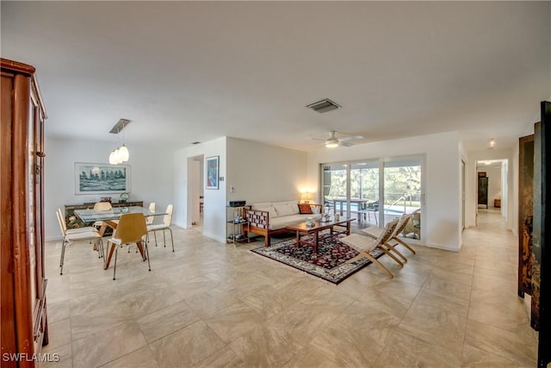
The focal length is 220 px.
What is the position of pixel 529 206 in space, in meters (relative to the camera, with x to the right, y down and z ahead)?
(2.83, 0.25, 2.47)

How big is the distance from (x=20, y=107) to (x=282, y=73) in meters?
1.90

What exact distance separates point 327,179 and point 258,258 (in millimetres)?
3941

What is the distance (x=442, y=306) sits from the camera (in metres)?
2.44

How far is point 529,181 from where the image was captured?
255 cm

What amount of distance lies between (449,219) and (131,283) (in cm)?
575

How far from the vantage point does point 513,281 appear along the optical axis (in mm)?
3066

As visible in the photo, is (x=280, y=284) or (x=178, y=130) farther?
(x=178, y=130)

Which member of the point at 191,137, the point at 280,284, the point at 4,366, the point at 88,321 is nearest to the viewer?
the point at 4,366

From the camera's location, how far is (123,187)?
6426 mm

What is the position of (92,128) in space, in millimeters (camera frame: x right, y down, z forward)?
(-3706, -1116, 4500)

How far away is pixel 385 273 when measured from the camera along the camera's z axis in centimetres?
328

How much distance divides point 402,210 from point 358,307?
3.80 metres

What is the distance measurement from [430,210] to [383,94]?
3334mm

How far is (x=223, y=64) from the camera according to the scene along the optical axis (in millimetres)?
2064

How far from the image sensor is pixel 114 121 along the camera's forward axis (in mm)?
3930

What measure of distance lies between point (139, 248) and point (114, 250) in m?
0.37

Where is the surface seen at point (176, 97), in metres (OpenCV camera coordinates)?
(-1.27, -1.11, 2.86)

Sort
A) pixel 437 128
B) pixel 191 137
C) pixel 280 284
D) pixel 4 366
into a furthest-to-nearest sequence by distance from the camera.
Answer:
pixel 191 137 > pixel 437 128 > pixel 280 284 > pixel 4 366

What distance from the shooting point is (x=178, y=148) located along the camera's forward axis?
23.0 feet

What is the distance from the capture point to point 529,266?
2.46 m

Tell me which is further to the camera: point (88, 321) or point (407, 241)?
point (407, 241)
